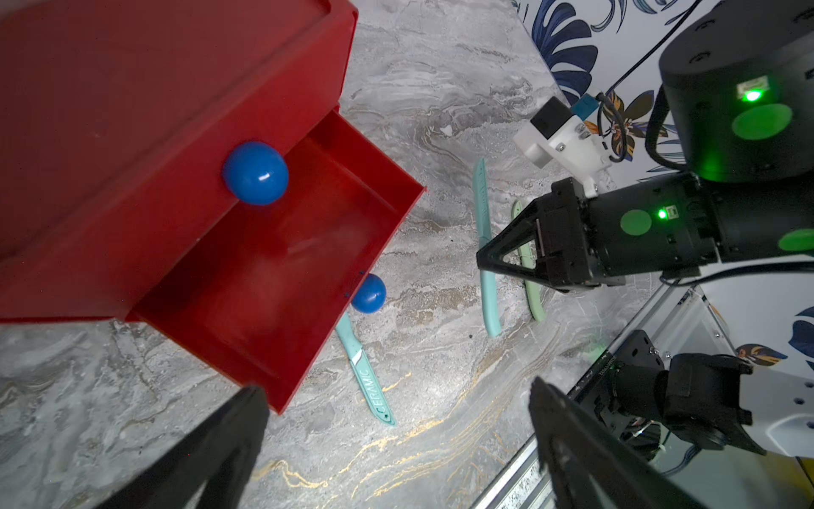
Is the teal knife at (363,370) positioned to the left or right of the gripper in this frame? left
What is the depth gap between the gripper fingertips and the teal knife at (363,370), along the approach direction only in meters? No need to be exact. 0.16 metres
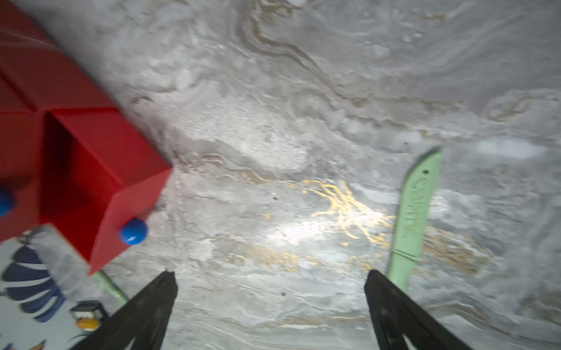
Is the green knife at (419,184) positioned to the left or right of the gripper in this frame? right
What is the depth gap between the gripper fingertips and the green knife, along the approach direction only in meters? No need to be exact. 0.07 metres
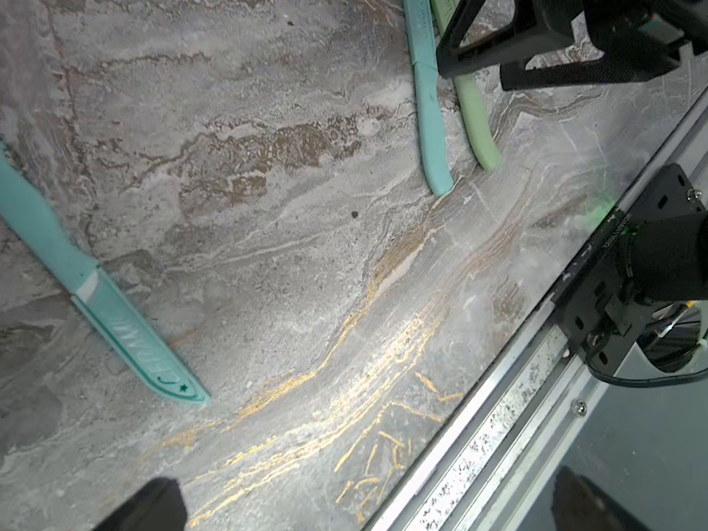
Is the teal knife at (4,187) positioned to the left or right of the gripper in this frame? left
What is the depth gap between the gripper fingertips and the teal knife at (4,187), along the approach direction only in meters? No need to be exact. 0.13 metres
